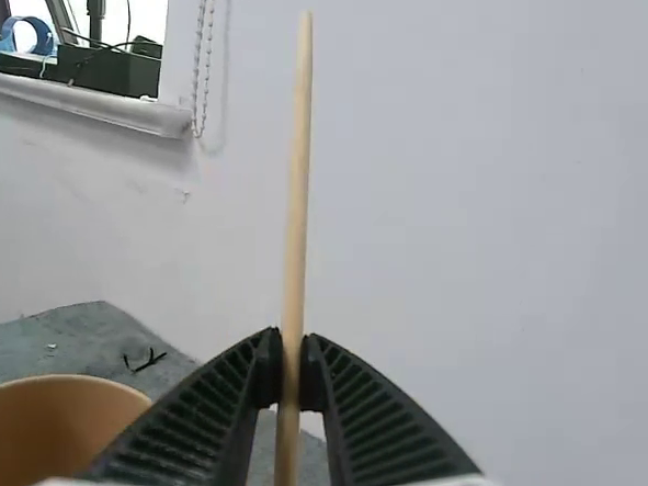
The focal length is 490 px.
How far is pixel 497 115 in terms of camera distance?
1.188 ft

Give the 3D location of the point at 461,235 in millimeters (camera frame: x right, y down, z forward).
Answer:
(107, -6, 386)

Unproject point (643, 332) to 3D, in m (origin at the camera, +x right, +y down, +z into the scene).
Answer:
(0.208, 0.059, 0.321)

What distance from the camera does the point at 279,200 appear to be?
19.41 inches

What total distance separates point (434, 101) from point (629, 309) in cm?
20.3

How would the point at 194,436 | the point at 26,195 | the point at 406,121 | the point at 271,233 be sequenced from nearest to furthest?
1. the point at 194,436
2. the point at 406,121
3. the point at 271,233
4. the point at 26,195

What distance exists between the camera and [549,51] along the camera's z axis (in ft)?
1.108

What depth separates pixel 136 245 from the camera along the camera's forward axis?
0.642 metres

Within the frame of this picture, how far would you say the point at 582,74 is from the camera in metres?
0.327

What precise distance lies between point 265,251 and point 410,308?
17.0 centimetres

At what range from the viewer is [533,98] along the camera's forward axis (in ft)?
1.137

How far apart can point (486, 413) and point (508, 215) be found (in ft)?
0.510

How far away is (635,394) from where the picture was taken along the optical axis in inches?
12.87

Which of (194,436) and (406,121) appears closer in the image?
(194,436)

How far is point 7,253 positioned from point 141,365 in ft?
1.662

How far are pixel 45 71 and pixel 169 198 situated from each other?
0.361 metres

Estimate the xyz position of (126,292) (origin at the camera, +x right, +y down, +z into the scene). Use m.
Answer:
(-0.263, 0.066, 0.662)

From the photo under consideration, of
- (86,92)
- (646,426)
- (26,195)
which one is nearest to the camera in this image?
(646,426)

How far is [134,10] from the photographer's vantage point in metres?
0.733

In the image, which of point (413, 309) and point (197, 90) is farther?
point (197, 90)

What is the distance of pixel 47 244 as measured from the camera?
0.778m

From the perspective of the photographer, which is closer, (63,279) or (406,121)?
(406,121)

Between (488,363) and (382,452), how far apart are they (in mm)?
324
